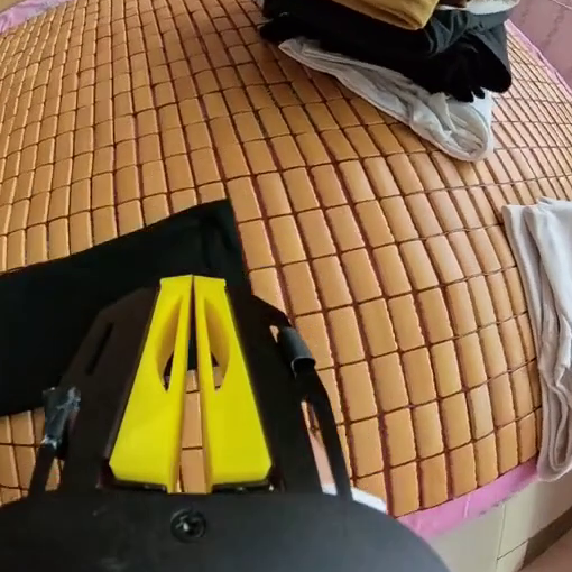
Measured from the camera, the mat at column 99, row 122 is 27.0 cm away.
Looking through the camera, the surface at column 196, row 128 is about 27.2 cm away.
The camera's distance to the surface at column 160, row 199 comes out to 24.5 cm.
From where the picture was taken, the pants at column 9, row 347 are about 19.5 cm away.
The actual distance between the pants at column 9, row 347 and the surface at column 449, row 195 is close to 41.4 cm.
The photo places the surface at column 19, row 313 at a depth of 20.3 cm.
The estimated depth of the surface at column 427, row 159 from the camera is 27.9 cm.
